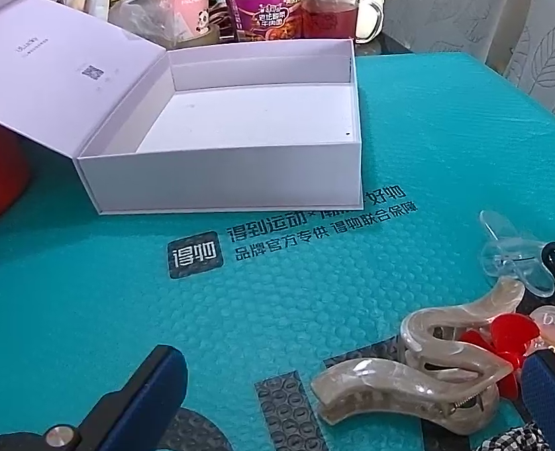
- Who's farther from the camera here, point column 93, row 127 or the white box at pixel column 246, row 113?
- The white box at pixel column 246, row 113
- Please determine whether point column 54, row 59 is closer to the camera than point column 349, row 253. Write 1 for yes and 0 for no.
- 0
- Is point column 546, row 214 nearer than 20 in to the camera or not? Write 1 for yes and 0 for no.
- 1
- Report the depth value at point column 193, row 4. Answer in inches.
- 19.9 in
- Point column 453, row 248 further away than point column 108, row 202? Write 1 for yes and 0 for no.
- 0
